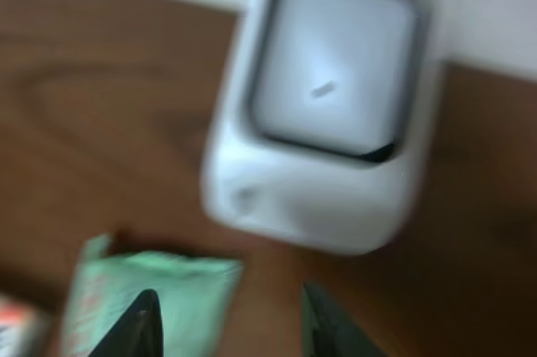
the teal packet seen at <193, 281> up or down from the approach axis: Down.
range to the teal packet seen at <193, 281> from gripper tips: 136 millimeters.
